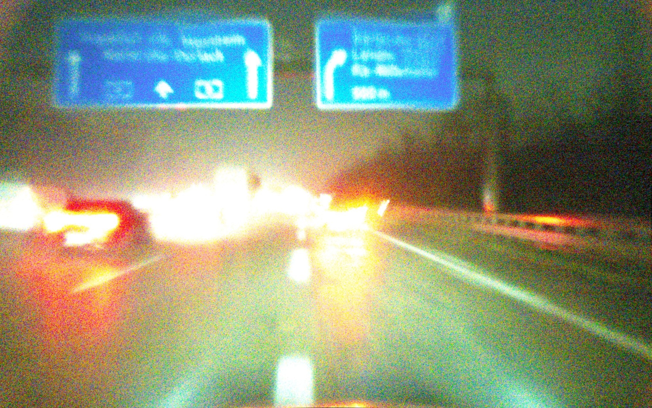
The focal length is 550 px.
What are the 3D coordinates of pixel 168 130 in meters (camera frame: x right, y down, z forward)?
(-6.94, -2.84, 23.37)

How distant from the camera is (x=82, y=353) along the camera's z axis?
18.0ft

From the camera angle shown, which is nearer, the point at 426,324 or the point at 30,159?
the point at 426,324

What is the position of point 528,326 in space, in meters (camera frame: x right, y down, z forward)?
(2.53, 1.54, 7.03)

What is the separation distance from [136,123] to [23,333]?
18192 millimetres

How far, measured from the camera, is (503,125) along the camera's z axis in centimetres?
2891

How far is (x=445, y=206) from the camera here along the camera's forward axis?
24028mm

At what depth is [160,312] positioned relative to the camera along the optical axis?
24.6ft

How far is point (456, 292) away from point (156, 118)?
1761 cm

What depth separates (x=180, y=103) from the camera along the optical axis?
76.2 feet

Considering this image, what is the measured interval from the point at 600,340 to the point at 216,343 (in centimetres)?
446

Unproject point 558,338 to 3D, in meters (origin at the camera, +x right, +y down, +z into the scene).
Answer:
(2.65, 1.53, 6.40)

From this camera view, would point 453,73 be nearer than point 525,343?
No

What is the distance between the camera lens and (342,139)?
23.8 meters

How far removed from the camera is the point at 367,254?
24.0m

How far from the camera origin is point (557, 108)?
29.8 meters

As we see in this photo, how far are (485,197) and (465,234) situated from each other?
6.03 feet

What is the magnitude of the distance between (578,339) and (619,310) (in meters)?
2.28

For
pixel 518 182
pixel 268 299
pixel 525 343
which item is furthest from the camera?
pixel 518 182

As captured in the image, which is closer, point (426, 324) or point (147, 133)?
point (426, 324)

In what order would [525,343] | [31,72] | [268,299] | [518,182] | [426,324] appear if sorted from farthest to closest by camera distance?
[518,182] > [31,72] > [268,299] > [426,324] > [525,343]

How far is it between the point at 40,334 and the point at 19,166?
1797 cm

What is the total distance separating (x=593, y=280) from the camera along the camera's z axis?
437 inches
